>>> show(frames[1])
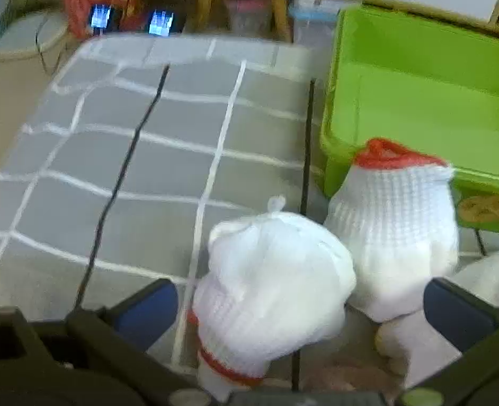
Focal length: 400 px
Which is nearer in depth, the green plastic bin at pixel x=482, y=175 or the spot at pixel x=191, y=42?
The nearer one is the green plastic bin at pixel x=482, y=175.
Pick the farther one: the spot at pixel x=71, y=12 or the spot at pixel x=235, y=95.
The spot at pixel x=71, y=12 is the farther one.
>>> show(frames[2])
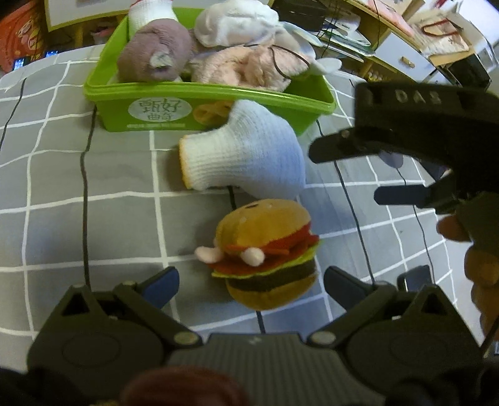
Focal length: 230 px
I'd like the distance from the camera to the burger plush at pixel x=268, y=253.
It's about 12.9 cm away.
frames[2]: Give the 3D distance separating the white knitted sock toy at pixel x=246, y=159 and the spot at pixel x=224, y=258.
I'd say 7.9 cm.
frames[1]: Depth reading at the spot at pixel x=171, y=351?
It's 22.4 cm away.
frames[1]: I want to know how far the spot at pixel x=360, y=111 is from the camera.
Somewhere near 35.1 cm.
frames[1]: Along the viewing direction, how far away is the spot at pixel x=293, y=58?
Its depth is about 39.9 cm.
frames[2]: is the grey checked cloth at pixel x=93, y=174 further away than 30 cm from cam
No.
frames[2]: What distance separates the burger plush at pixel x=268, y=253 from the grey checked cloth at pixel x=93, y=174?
roughly 17.2 cm
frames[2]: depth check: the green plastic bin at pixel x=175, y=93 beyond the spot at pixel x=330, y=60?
No.
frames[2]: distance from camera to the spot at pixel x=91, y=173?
Close to 17.4 cm.
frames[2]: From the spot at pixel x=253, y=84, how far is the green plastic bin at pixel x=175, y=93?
Estimated: 8.1 cm.
